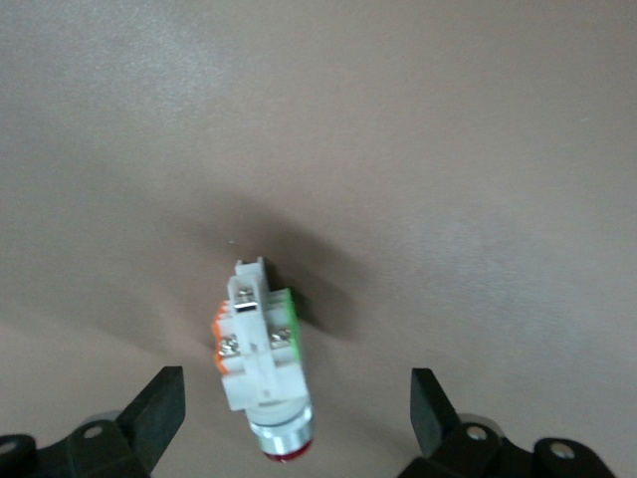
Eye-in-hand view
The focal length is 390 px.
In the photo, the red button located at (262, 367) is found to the left of the gripper.
